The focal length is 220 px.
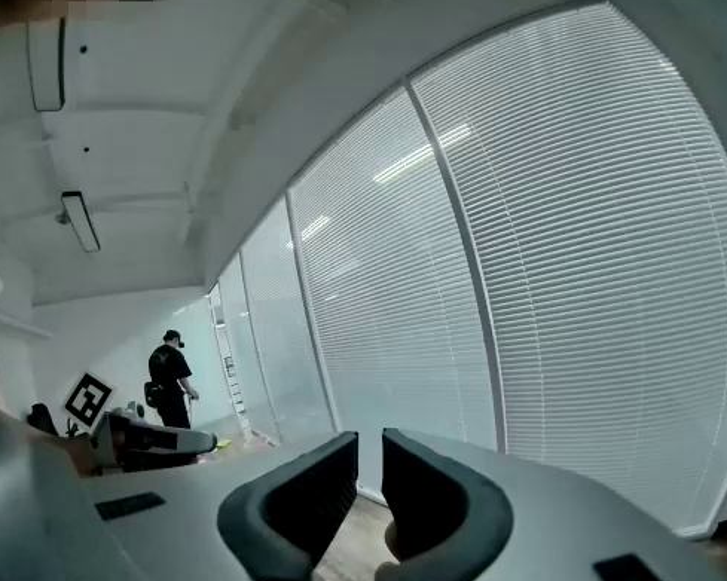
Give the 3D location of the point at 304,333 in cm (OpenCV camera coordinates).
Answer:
(-44.8, 31.7, 163.3)

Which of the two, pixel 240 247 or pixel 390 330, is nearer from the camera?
pixel 390 330

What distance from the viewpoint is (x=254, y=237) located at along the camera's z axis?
2.17 metres

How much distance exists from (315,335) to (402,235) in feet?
2.98

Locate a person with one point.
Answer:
[170,381]

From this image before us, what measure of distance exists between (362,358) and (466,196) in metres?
0.99

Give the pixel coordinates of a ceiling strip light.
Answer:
(79, 220)

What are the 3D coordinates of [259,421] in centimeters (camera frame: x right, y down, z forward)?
(-142.1, 171.6, 255.1)

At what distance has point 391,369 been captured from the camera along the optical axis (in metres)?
1.13

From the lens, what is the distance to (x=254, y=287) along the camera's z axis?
87.15 inches

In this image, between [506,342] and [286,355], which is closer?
[506,342]

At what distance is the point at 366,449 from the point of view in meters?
1.27

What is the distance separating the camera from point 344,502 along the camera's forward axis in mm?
74

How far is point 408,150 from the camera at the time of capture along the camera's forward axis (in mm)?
1028

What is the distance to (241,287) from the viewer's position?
2.50m

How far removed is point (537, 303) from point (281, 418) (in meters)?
2.41

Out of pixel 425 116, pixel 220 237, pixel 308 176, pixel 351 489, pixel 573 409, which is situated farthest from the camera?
pixel 220 237

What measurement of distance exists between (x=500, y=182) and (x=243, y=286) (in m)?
2.58

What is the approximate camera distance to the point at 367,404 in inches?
49.17
